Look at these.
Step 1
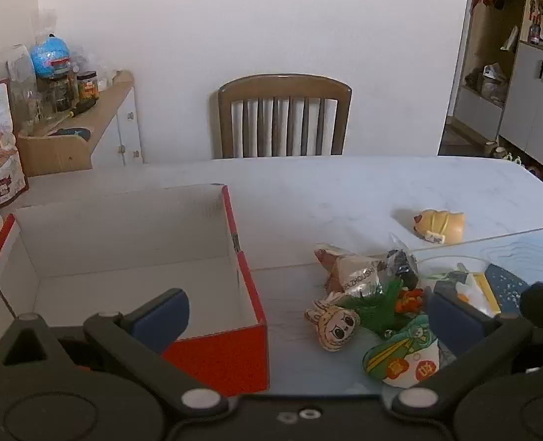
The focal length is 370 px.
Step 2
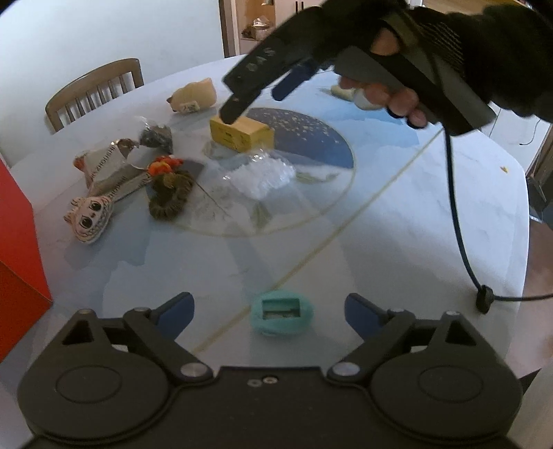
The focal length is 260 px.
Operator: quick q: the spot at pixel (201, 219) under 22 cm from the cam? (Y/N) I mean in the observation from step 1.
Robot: N.
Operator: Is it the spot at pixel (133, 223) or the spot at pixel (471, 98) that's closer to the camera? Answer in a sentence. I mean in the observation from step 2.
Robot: Depth-wise, of the spot at pixel (133, 223) and the spot at pixel (471, 98), the nearer is the spot at pixel (471, 98).
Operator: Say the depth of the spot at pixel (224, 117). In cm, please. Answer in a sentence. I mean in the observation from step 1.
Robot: The estimated depth of the spot at pixel (224, 117) from the camera is 117.3 cm.
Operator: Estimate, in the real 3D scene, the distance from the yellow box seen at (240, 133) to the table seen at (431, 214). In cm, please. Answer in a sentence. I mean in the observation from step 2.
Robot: The real-world distance between the yellow box seen at (240, 133) and the table seen at (431, 214) is approximately 21.1 cm.
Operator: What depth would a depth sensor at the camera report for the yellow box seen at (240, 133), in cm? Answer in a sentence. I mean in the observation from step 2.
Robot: From the look of it, the yellow box seen at (240, 133) is 25.4 cm from the camera.
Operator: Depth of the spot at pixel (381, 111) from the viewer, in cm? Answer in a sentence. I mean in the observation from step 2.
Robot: The spot at pixel (381, 111) appears at a camera distance of 34.1 cm.
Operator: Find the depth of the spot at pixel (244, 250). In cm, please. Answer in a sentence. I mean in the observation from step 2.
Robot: The picture puts the spot at pixel (244, 250) at a depth of 19.9 cm.
